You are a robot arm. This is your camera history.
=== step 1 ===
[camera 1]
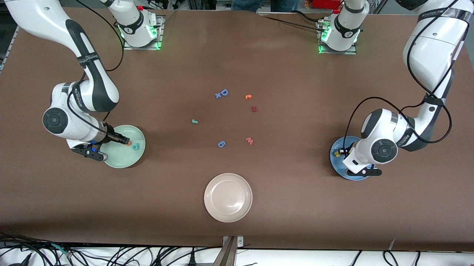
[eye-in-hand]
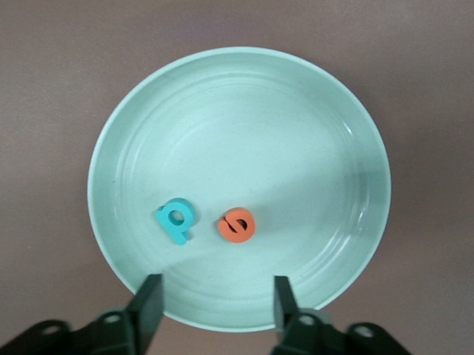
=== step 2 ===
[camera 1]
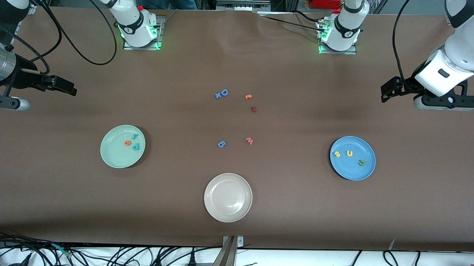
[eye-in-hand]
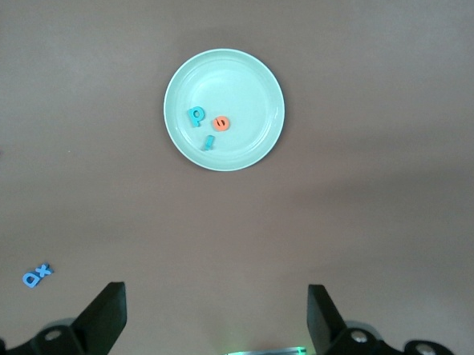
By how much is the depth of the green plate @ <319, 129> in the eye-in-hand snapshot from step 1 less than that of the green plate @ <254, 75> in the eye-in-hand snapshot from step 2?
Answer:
29.9 centimetres
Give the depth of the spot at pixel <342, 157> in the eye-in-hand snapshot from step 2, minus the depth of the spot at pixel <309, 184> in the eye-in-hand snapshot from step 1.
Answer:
33.2 centimetres
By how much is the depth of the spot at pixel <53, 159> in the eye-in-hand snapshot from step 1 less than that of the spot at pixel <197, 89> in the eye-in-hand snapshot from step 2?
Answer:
30.2 centimetres
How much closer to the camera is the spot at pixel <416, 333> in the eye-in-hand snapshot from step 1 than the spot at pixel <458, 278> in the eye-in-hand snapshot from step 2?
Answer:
35.9 centimetres
